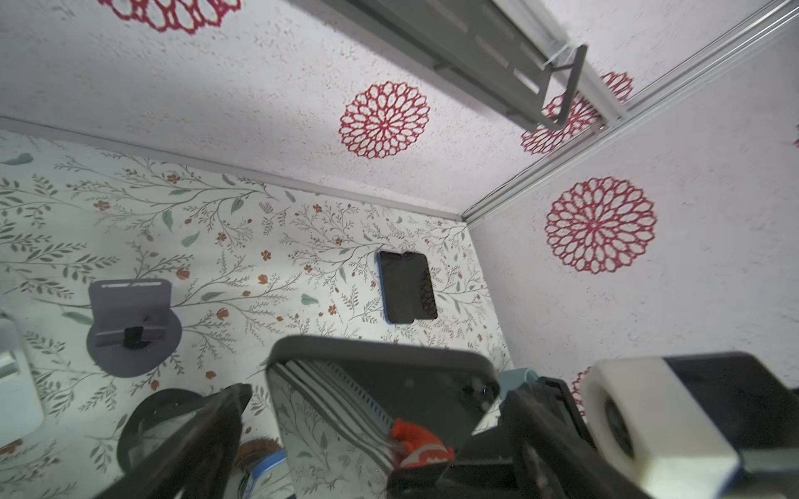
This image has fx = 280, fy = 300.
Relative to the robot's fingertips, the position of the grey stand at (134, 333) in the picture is higher.
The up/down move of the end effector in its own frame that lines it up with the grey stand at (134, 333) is 11.6 cm down.
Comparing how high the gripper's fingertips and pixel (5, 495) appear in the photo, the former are higher.
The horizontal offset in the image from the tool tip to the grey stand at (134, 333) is 25.1 cm to the left.
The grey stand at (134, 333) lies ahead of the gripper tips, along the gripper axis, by 15.6 cm.
